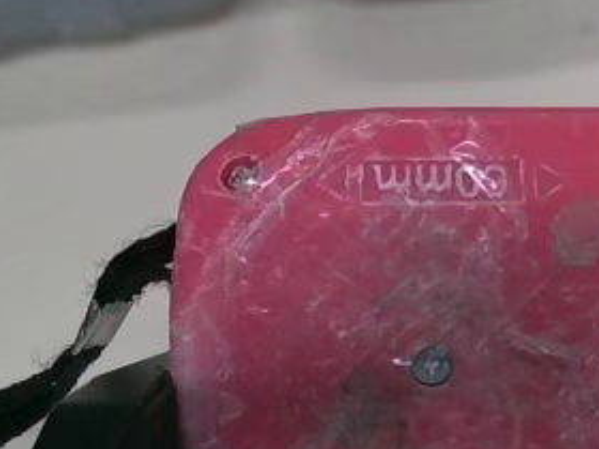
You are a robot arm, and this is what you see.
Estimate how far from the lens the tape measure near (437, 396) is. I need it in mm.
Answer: around 83 mm
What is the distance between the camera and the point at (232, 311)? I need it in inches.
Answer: around 3.5 in
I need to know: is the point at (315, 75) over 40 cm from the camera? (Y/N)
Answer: N
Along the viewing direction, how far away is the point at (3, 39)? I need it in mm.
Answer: around 181 mm
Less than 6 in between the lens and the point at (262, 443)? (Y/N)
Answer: Y
